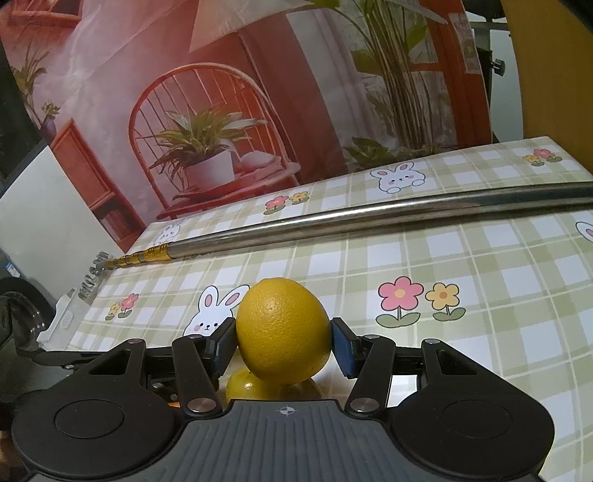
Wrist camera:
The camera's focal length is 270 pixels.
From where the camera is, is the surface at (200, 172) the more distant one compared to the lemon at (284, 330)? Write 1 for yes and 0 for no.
1

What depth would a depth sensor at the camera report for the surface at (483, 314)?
18.8 centimetres.

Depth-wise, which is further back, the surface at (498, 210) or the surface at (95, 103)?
The surface at (95, 103).

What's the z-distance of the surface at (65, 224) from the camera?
112.2 centimetres.

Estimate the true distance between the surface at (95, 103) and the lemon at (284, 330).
87.1 centimetres.

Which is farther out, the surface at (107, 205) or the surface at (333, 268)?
The surface at (107, 205).

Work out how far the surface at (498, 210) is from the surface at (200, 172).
71.0 centimetres.

